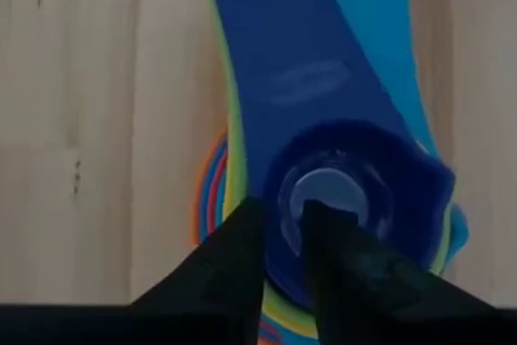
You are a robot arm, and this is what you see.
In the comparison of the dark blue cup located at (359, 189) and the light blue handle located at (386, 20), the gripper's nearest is the dark blue cup.
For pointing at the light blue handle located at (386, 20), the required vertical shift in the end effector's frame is up.
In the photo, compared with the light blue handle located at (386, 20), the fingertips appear lower.
